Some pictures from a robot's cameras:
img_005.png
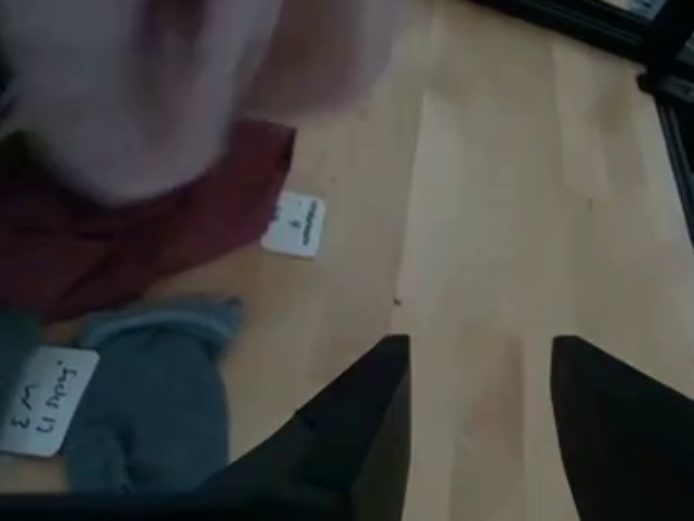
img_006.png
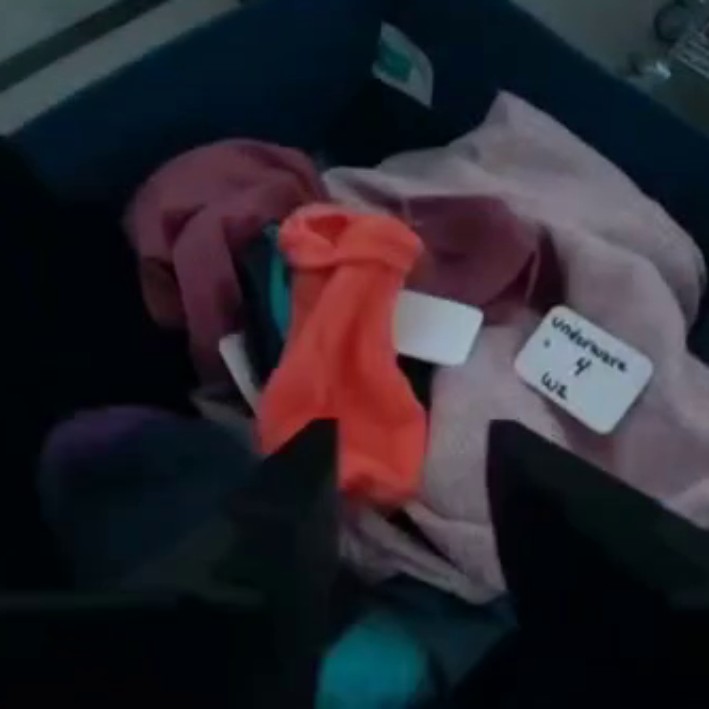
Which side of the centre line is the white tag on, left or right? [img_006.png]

right

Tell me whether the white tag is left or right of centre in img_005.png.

left

